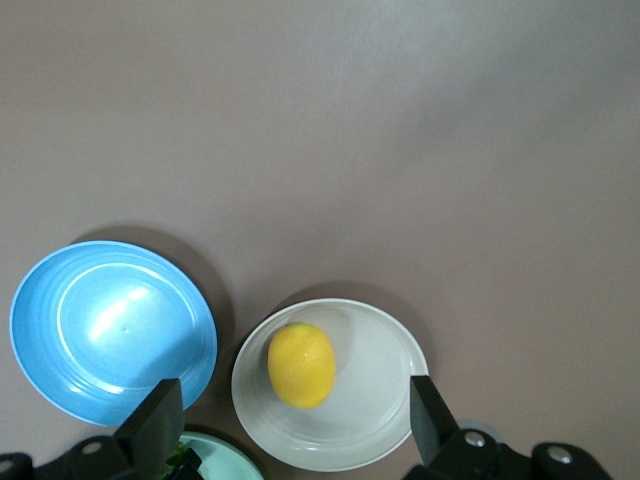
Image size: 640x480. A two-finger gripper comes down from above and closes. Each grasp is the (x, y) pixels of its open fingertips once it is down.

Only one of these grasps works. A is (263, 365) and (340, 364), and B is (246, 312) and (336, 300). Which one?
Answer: A

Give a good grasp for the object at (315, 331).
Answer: [[257, 356], [345, 361]]

